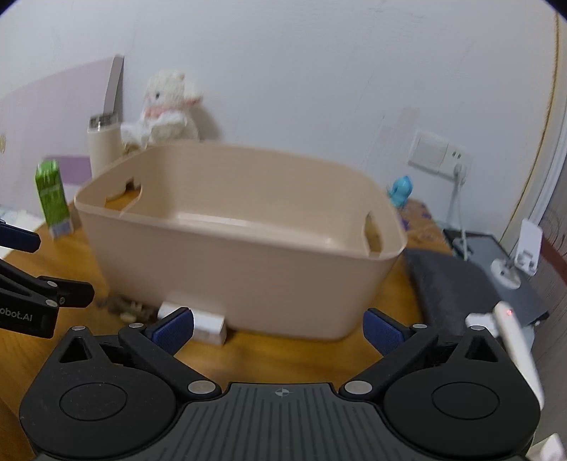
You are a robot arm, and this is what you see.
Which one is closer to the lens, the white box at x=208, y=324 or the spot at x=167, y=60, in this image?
The white box at x=208, y=324
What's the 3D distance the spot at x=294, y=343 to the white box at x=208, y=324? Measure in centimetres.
9 centimetres
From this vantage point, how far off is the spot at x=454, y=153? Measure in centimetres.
55 centimetres
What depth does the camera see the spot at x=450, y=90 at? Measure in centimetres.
47 centimetres
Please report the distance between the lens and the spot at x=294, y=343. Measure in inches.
9 inches
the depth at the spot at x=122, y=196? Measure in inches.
17 inches
